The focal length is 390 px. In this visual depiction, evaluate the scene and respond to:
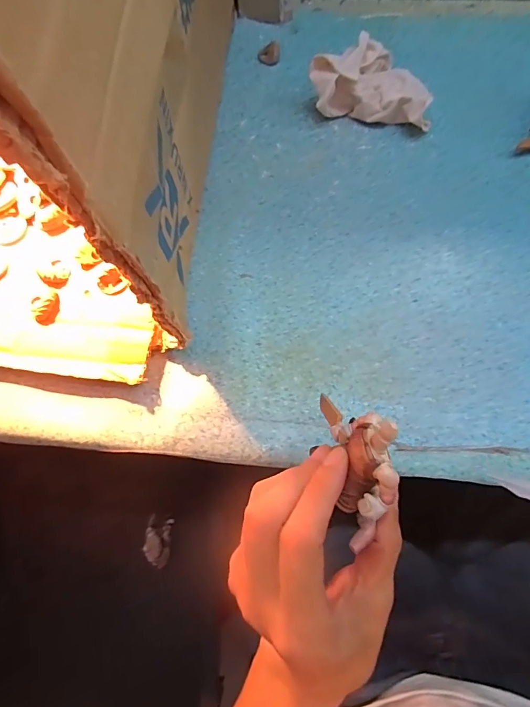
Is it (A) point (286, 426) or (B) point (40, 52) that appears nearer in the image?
(B) point (40, 52)

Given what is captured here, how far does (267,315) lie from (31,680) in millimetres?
590

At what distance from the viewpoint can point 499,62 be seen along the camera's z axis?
0.339 meters

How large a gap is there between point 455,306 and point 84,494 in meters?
0.618

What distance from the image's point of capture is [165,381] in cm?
27.1

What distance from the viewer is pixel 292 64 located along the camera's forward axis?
0.343 m

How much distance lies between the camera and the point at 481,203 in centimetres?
29.8

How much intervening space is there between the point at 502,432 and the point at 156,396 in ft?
0.737

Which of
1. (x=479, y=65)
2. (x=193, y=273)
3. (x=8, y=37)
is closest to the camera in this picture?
(x=8, y=37)

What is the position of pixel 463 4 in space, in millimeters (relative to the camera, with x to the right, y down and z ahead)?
(191, -337, 359)

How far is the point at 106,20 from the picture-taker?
0.134 metres

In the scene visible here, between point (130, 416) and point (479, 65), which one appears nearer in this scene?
point (130, 416)

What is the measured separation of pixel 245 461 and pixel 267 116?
0.283 metres

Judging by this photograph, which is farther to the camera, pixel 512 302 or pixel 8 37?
pixel 512 302

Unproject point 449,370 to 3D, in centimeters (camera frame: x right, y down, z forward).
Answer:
(12.4, 1.1, 26.4)

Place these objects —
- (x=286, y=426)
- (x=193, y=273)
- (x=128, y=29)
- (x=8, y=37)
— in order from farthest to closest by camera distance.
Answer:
(x=193, y=273), (x=286, y=426), (x=128, y=29), (x=8, y=37)

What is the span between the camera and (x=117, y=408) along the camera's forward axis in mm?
266

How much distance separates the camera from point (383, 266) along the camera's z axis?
0.287m

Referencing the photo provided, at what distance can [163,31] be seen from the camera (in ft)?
0.608

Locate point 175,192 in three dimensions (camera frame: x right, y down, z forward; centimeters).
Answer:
(-5.4, -9.8, 23.4)

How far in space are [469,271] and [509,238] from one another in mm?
44

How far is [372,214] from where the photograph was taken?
30.0 cm

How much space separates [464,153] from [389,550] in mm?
305
